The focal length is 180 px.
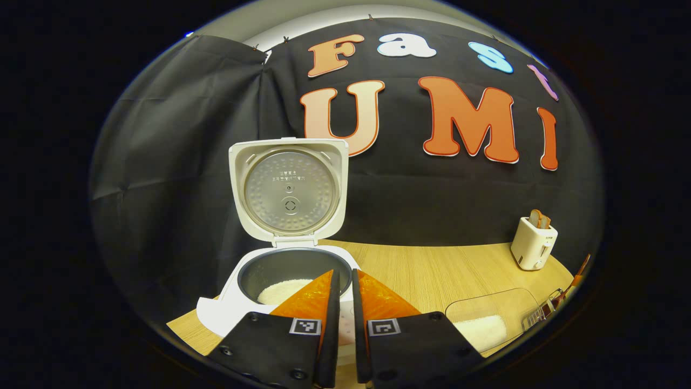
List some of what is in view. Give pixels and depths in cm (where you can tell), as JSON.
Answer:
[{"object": "clear container", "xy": [486, 323]}, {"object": "white rice cooker", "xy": [227, 302], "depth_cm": 16.1}, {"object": "wooden table", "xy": [432, 275], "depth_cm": 44.8}, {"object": "holder", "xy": [542, 313]}]

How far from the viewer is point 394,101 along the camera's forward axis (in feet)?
1.581

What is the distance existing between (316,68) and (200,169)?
72.2 cm

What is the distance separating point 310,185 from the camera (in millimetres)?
364

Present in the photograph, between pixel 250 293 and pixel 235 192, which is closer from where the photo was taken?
pixel 250 293

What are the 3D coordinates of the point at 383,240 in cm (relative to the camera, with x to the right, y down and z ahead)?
(15.2, 19.7, 66.5)

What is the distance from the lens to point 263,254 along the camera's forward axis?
1.087ft

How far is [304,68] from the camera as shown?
0.607 meters

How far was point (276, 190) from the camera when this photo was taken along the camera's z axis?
35.4 cm

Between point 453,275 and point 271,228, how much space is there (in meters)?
0.557

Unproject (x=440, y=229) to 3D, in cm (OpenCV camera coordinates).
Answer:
(34.3, 13.2, 54.4)

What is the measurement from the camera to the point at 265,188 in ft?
1.136

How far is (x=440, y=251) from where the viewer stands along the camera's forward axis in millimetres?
572

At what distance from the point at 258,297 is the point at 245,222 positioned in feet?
0.638

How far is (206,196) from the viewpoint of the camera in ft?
1.815

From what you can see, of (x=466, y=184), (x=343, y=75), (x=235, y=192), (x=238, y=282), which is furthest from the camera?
(x=343, y=75)

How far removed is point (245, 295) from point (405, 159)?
57.4cm

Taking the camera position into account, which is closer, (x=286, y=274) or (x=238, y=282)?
(x=238, y=282)
